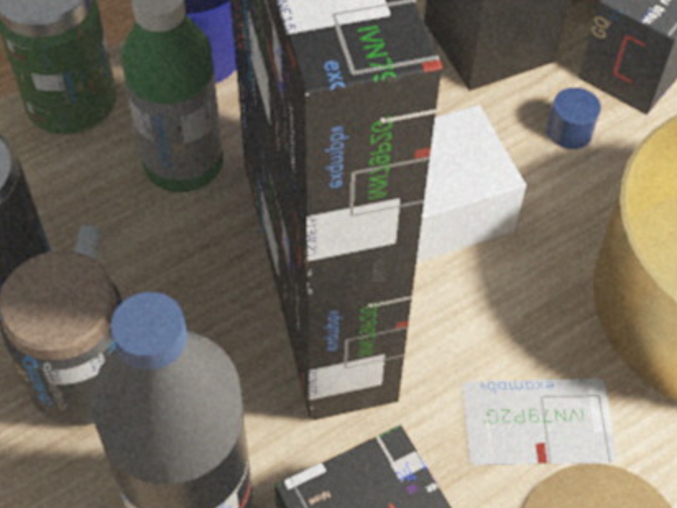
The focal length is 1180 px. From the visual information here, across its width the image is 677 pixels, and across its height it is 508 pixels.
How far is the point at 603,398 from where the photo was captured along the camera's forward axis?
71.5 cm

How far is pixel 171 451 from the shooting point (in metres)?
0.521

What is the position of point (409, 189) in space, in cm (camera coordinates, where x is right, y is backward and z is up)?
(3.2, -52.5, 2.9)

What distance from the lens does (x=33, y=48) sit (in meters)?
0.739

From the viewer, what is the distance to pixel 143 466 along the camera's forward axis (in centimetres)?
52.7

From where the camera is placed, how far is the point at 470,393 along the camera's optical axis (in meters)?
0.716

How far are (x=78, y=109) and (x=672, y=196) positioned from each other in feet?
1.324

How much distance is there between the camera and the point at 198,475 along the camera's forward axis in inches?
21.40

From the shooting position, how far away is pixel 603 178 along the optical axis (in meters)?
0.805

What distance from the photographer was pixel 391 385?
69.0cm

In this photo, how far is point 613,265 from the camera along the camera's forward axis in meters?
0.699

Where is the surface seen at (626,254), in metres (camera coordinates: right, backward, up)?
(0.163, -0.672, 0.000)

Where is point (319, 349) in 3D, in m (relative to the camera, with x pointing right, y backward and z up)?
(-0.010, -0.630, -0.051)

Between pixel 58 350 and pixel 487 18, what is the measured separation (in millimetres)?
362
